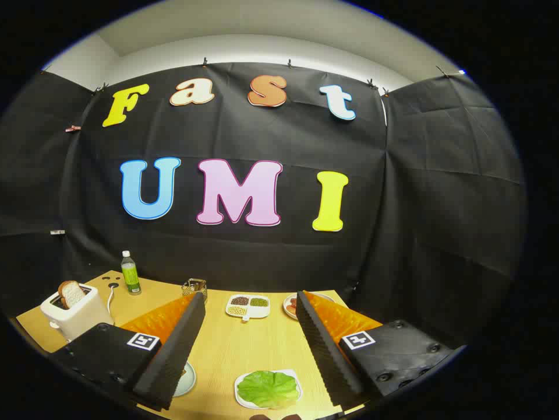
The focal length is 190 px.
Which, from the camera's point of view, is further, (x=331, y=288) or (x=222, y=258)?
(x=331, y=288)

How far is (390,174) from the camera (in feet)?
2.92

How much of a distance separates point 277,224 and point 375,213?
1.723 feet

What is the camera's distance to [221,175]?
0.79 m

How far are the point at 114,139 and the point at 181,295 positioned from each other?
102.5cm

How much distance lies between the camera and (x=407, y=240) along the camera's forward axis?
2.526ft

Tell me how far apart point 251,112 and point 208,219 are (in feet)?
2.03

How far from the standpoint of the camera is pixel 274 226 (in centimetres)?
82.9

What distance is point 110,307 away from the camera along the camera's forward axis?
40.4cm

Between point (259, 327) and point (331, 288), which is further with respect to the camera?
point (331, 288)

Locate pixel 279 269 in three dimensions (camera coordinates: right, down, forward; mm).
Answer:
(4, 312, 836)

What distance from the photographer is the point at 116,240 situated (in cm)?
71.8

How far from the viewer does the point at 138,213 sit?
2.421 feet

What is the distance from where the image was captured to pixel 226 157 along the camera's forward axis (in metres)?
0.80

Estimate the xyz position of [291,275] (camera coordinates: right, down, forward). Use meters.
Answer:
(0.062, 0.346, 0.846)

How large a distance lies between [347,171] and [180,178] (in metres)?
0.79

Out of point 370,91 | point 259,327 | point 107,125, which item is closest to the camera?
point 259,327
